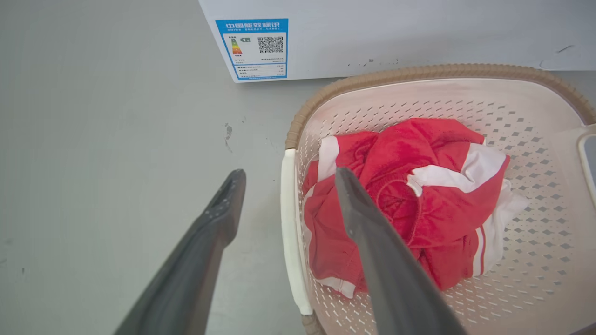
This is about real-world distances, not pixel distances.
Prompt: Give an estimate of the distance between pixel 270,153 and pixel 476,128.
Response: 28.4 cm

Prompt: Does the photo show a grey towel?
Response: no

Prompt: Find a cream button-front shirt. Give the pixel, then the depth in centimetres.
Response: There isn't a cream button-front shirt in this view.

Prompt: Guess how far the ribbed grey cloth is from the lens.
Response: I can't spot any ribbed grey cloth.

